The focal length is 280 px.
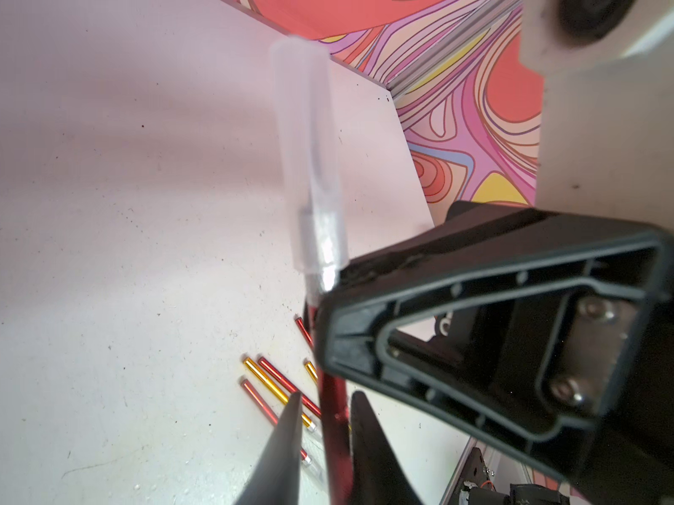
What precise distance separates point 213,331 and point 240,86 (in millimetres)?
279

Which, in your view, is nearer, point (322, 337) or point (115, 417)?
point (322, 337)

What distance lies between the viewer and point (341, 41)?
549mm

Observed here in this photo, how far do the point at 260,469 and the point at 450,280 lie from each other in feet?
0.195

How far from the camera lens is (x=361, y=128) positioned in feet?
1.781

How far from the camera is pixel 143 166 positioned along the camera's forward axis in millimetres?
238

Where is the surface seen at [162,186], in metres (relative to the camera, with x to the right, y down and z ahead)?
(-0.156, -0.055, 0.245)

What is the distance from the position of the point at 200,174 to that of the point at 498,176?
607 millimetres

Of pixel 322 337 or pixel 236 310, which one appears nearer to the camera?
pixel 322 337

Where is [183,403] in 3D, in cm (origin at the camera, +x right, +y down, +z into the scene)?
(-11.9, 10.9, 21.5)

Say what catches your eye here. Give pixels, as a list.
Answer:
- cap (304, 144)

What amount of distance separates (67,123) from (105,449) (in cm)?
22.0

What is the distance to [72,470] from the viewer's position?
16.5 centimetres

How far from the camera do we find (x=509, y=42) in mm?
588

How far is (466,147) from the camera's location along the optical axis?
0.662 meters

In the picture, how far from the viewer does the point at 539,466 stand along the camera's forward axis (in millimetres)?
80

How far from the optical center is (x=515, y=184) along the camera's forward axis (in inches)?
24.09

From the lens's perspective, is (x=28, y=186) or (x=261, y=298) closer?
(x=28, y=186)
